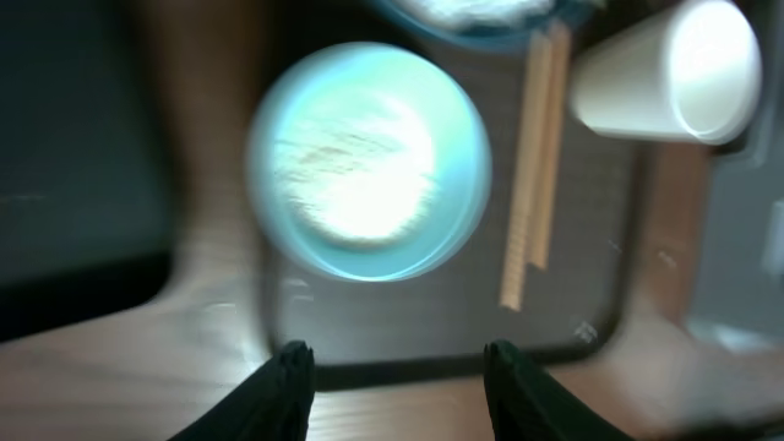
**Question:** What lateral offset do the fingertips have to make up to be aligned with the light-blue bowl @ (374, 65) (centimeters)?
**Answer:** left by 1.0 centimeters

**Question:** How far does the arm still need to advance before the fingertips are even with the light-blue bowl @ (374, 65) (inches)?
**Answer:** ~5.9 inches

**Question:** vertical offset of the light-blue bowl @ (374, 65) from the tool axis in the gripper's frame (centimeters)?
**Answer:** up by 5.4 centimeters

